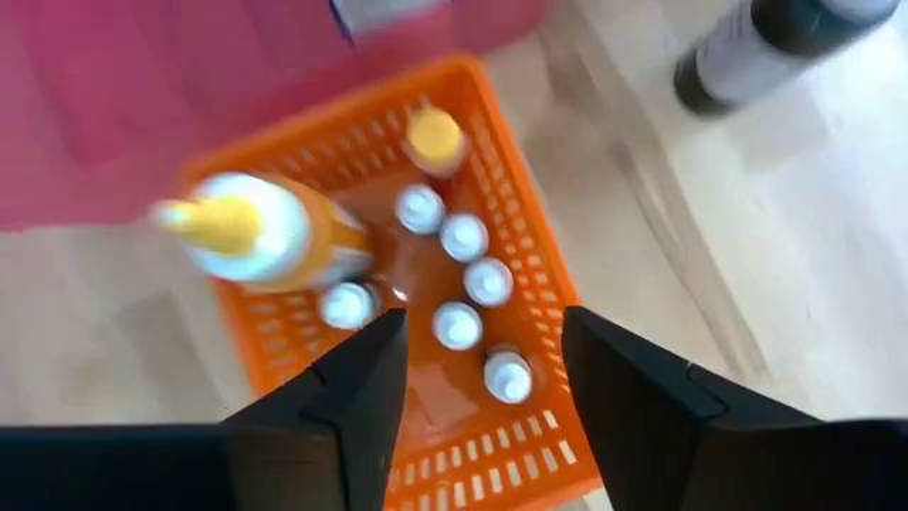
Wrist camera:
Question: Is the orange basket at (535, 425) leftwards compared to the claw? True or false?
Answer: False

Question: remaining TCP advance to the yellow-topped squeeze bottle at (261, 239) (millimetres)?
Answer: 10 mm

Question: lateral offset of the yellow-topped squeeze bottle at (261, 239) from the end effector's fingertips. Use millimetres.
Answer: Left by 57 mm

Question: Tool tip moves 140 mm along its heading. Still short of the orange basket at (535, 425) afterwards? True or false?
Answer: False

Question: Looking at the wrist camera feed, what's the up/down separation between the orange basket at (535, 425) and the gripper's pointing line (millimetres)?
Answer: Down by 80 mm

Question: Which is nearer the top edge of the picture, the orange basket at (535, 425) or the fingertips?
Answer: The fingertips

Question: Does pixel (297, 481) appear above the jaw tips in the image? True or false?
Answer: False

